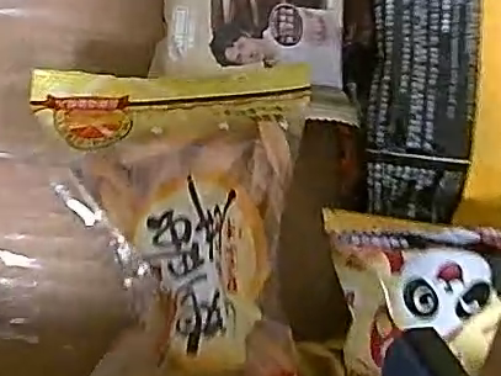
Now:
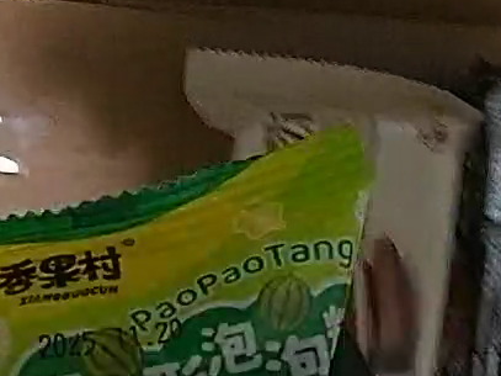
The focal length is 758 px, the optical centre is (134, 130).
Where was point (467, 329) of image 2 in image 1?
out of view
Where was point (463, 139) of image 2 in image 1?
out of view
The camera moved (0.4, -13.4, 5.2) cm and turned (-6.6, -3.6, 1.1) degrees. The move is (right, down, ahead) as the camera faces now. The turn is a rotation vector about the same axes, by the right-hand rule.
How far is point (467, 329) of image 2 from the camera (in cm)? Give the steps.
Match in image 1: out of view, so can't triangulate
Estimated depth ~ 18.9 cm
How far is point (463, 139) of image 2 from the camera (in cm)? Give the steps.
Match in image 1: out of view, so can't triangulate
Estimated depth ~ 18.5 cm
